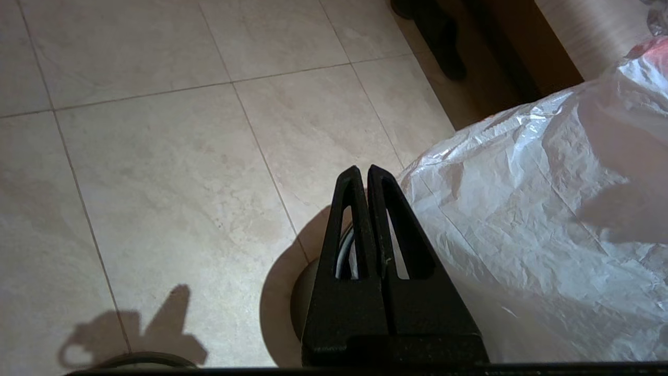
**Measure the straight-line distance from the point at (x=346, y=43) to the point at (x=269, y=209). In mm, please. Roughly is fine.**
496 mm

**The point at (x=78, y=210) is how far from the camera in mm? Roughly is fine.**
541 mm

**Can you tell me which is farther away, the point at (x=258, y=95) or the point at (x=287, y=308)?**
the point at (x=258, y=95)

